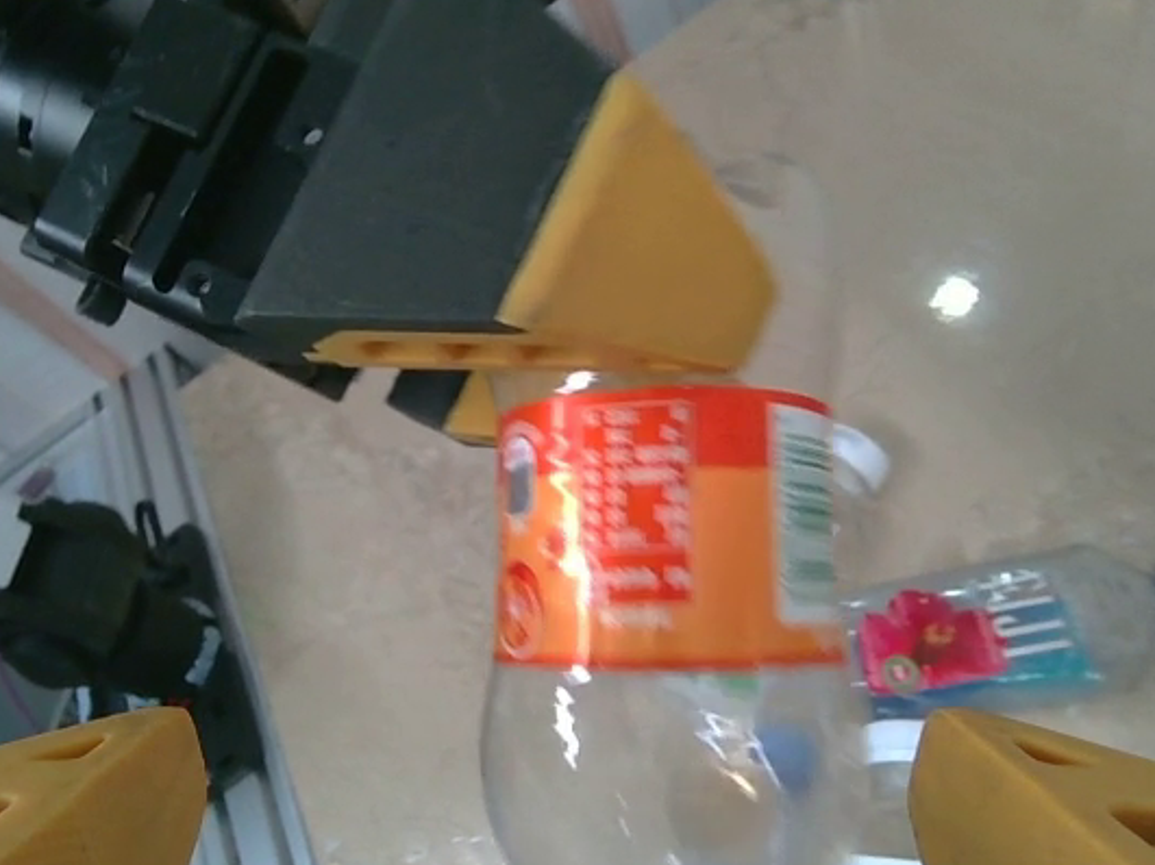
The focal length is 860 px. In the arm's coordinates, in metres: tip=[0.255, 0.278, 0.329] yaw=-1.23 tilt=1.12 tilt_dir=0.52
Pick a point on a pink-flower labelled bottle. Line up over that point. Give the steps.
Pink-flower labelled bottle: pixel (1012, 633)
Going straight down, the gripper lands at: (648, 818)
Offset right in the image ≈ 0.087 m
Offset up in the image ≈ 0.100 m
Image right, in the arm's axes = (cos(yaw), sin(yaw)) = (cos(-1.23), sin(-1.23)) = (0.334, -0.942)
Image up, in the arm's axes = (-sin(yaw), cos(yaw)) = (0.942, 0.334)
Move = offset right · image right + offset up · image up = 0.087 · (0.334, -0.942) + 0.100 · (0.942, 0.334) = (0.123, -0.049) m
Target = tip + move = (0.255, 0.278) + (0.123, -0.049) = (0.378, 0.229) m
Distance to move = √(0.123² + (-0.049)²) = 0.132 m
Lined up to begin with (within 0.02 m)? 0.132 ≥ 0.02, so no
